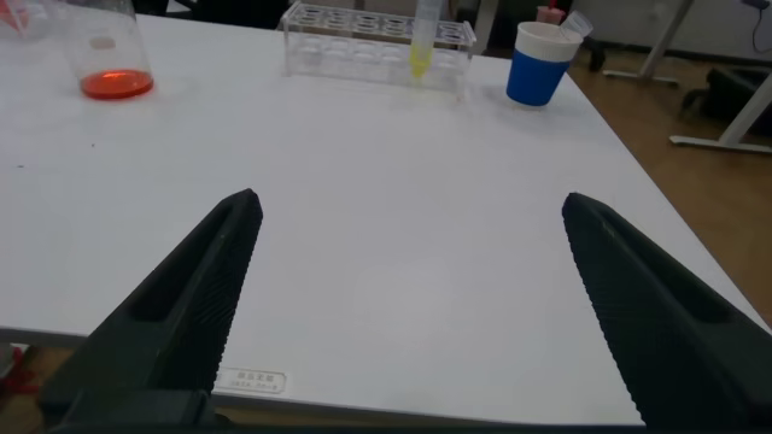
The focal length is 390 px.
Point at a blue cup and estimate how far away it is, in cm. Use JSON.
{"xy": [548, 44], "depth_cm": 44.7}
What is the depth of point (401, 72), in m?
0.522
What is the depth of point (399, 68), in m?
0.519
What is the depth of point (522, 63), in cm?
48.0
